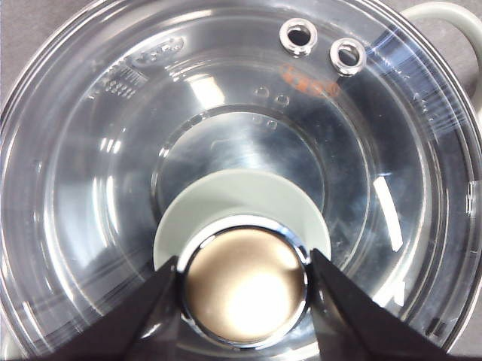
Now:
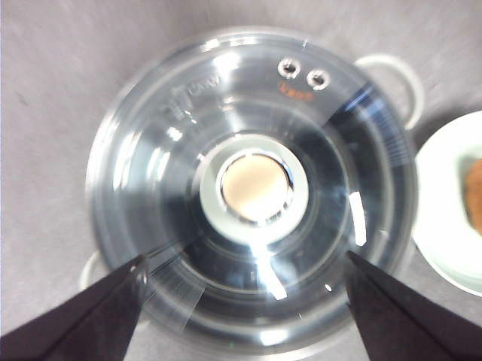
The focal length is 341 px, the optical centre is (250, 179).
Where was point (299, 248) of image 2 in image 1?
hidden
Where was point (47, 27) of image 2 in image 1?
out of view
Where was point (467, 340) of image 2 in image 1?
on the gripper
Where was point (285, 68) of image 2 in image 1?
[293, 32]
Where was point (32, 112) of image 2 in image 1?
out of view
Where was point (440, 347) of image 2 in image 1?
on the gripper
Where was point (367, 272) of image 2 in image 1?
on the gripper
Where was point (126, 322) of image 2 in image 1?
on the gripper
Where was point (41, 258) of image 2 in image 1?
out of view
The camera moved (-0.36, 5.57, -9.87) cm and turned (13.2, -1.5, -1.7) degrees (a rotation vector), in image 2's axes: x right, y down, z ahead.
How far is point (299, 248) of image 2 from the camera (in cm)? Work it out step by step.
In image 1: hidden, so can't triangulate
Estimated depth ~ 35.5 cm
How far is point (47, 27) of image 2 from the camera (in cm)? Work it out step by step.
In image 1: out of view, so can't triangulate
Estimated depth ~ 41.3 cm
